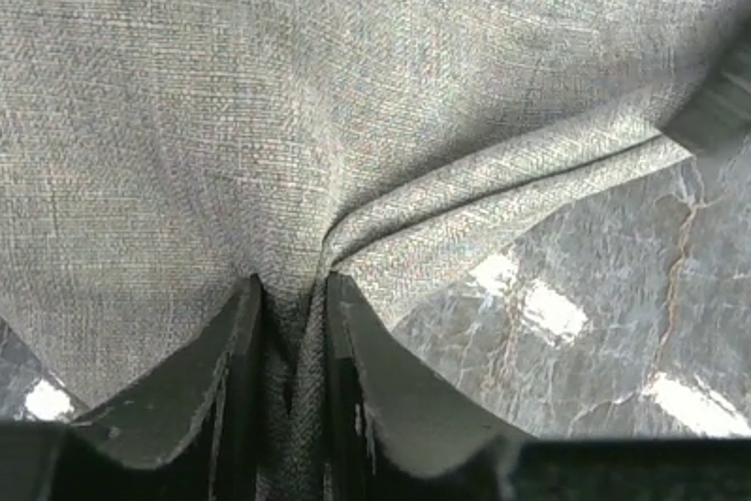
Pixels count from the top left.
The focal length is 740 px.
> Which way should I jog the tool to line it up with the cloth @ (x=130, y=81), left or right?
left
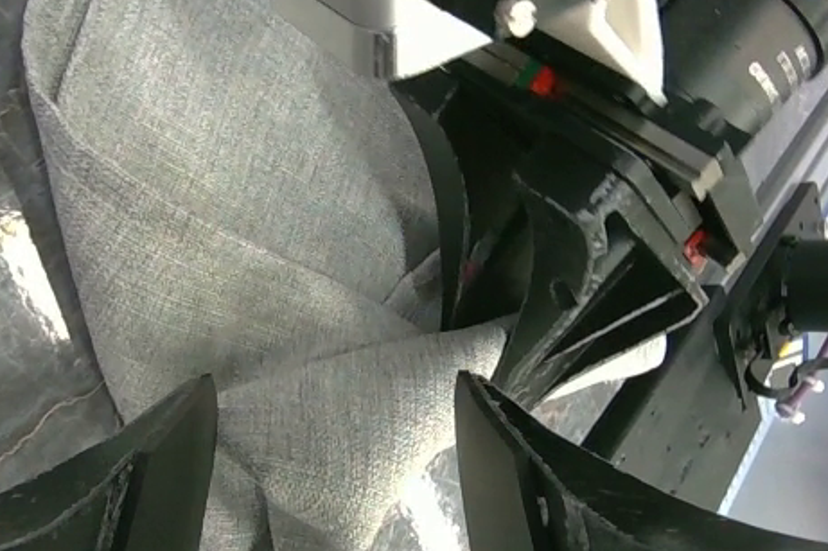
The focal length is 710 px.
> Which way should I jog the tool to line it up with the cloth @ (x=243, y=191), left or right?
left
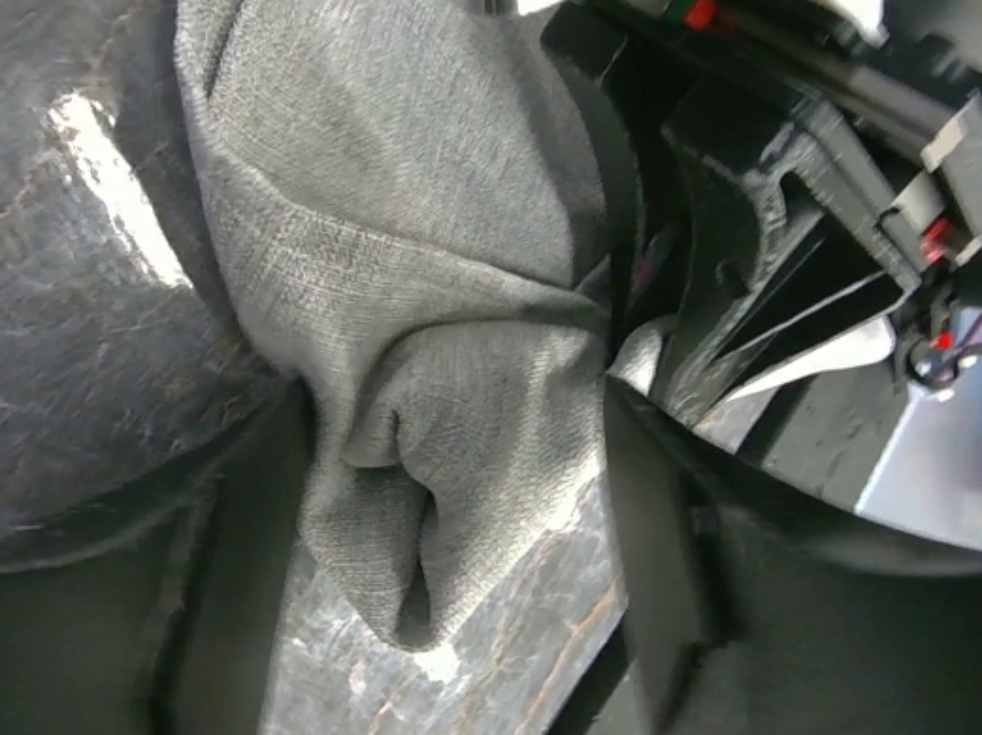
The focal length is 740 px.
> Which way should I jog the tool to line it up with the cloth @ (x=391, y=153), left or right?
left
